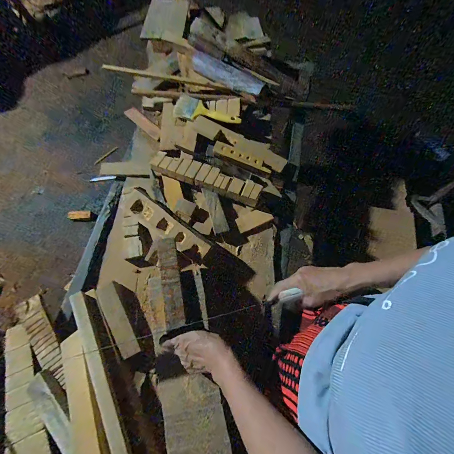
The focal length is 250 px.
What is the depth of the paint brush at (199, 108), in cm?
73.6
